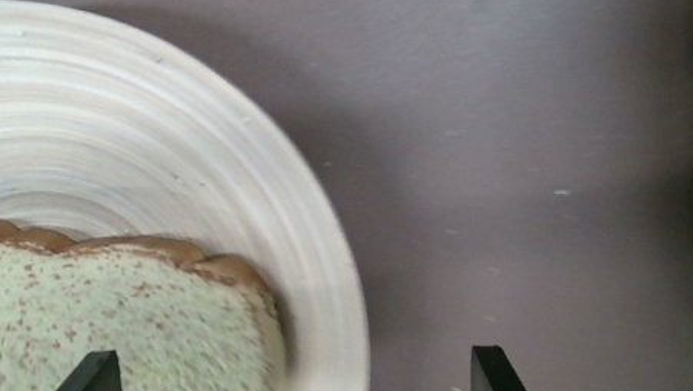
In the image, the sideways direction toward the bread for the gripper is left.
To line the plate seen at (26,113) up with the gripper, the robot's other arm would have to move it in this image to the right.
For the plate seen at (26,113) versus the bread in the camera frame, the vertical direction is up.
